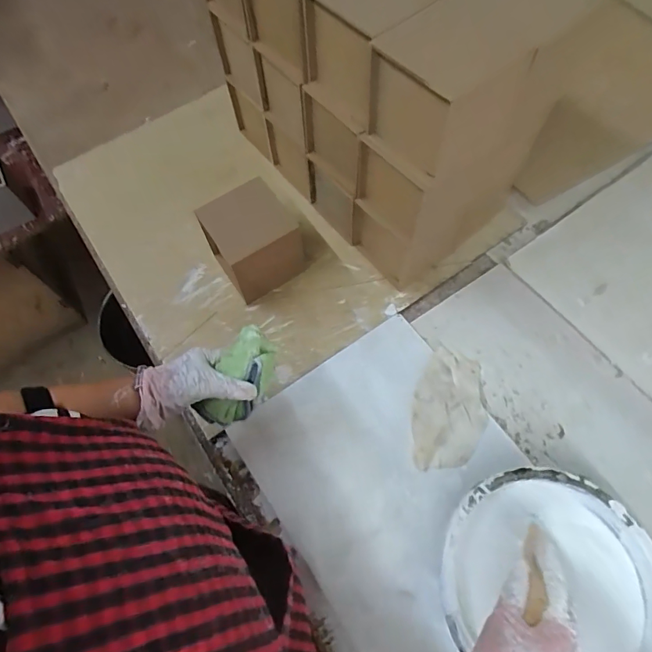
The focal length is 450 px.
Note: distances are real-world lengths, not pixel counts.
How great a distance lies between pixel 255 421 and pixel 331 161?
0.367m

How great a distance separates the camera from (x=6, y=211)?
98.8cm

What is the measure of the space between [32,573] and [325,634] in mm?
410

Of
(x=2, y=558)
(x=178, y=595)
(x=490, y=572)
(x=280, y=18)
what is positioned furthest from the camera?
(x=280, y=18)

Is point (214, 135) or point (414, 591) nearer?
point (414, 591)

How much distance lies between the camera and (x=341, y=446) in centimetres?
58.9

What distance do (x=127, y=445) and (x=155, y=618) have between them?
0.117m

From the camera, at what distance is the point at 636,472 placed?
0.573m

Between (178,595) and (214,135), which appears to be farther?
(214,135)

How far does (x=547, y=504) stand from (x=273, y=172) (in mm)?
662

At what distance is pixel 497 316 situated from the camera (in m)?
0.669

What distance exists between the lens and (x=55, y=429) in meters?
0.277

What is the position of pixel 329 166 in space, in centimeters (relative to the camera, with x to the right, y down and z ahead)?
(0.4, -22.2, 63.1)

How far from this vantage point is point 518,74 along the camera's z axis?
420 millimetres

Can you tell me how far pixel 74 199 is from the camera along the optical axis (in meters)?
0.855

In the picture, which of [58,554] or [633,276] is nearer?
[58,554]

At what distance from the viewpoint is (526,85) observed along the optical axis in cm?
44.6

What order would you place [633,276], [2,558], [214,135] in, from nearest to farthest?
[2,558]
[633,276]
[214,135]

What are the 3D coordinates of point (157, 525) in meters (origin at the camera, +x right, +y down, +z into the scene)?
(-0.099, 0.116, 0.265)

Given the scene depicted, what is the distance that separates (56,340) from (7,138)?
618mm

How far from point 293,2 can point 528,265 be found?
47.2 centimetres

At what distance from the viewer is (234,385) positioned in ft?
1.570

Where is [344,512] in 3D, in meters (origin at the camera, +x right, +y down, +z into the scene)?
(0.023, 0.230, 0.559)
